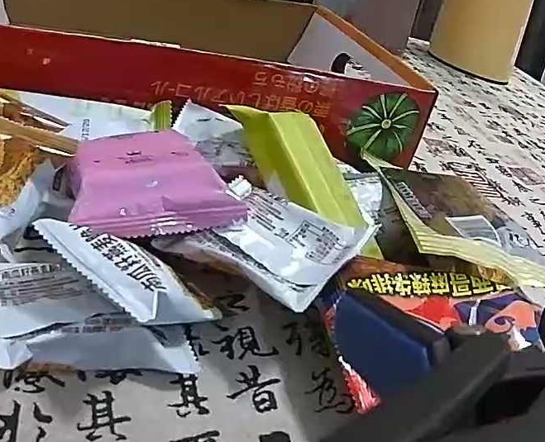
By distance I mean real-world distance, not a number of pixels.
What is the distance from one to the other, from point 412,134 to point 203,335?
0.26 meters

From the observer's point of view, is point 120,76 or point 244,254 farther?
point 120,76

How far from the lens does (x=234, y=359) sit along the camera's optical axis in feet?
0.84

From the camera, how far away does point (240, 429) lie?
22.5 centimetres

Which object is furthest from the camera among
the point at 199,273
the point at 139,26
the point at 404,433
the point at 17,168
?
the point at 139,26

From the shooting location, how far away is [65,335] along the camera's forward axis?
21.2cm

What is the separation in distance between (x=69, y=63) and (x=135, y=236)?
130 millimetres

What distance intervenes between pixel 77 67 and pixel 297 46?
330 mm

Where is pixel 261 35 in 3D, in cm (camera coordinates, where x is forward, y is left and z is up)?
(60.5, 0.8, 18.6)

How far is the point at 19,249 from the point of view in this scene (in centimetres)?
27.0

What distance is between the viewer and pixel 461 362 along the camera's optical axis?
3.66 inches

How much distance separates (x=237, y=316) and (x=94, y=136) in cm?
13.5

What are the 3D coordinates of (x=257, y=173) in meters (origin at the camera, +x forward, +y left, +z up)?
(0.330, 0.008, 0.025)

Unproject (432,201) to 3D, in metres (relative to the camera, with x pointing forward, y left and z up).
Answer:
(0.340, -0.090, 0.009)

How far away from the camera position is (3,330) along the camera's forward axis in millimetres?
207

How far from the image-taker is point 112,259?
22.2 centimetres

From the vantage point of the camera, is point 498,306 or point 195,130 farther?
point 195,130

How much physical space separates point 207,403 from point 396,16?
729mm

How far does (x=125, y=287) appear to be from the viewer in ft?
0.69

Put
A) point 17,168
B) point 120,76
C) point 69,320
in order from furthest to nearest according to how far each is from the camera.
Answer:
point 120,76 > point 17,168 > point 69,320

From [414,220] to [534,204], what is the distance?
25.4 cm

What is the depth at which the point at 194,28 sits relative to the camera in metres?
0.58

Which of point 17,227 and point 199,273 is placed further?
point 199,273
